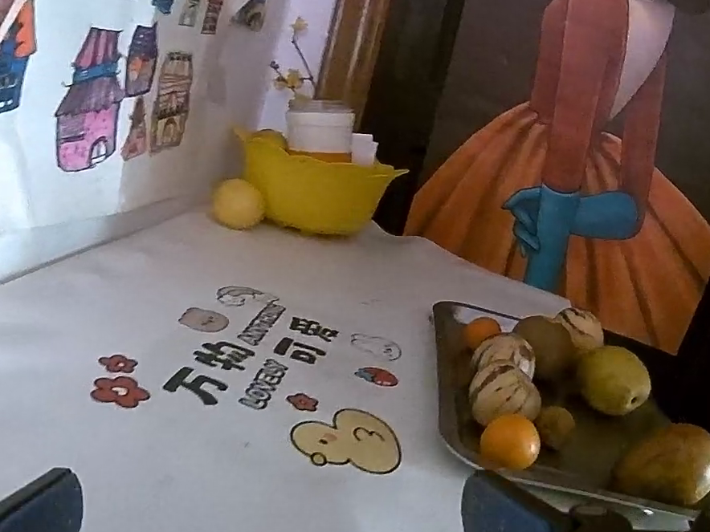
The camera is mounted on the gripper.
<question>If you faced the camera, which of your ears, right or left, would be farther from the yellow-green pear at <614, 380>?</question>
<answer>Right</answer>
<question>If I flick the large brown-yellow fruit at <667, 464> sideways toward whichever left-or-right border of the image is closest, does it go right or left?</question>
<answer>Right</answer>
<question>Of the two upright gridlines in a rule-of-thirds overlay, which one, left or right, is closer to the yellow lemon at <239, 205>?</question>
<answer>Left</answer>
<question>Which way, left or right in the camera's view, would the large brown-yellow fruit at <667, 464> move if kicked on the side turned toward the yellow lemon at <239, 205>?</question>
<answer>Right</answer>
